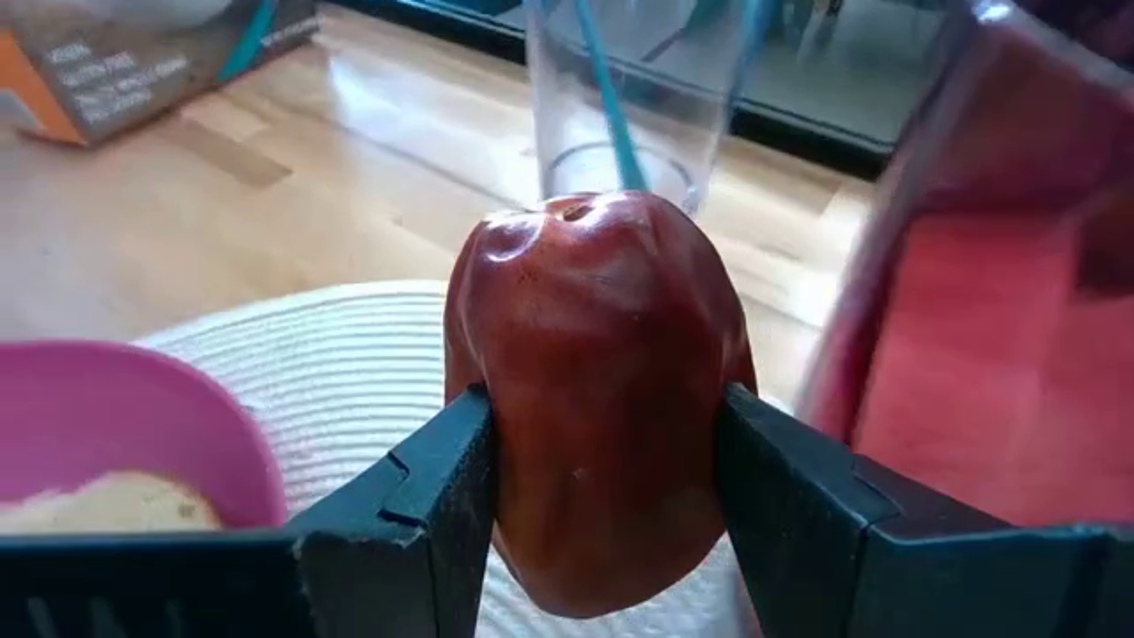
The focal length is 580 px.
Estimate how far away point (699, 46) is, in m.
0.178
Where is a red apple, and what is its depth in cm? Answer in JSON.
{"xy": [599, 399], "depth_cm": 9.1}
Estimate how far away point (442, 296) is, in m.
0.252
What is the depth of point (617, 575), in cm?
9.8
